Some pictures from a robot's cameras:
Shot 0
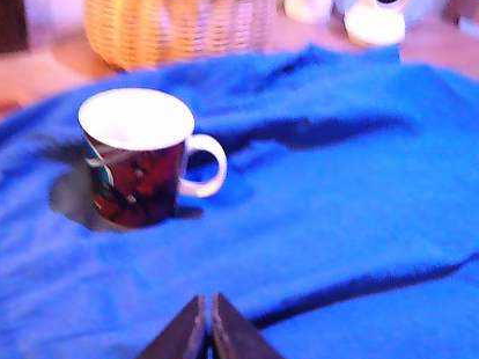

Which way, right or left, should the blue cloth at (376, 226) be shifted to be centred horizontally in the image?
left
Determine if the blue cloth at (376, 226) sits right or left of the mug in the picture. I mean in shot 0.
right
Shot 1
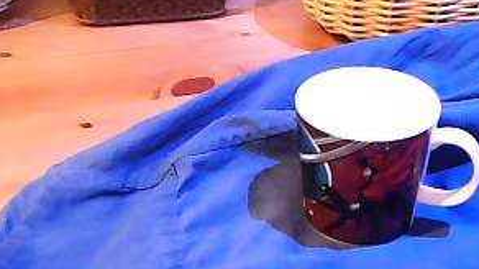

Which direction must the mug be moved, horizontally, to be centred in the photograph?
left
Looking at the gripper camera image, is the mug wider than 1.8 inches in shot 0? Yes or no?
yes
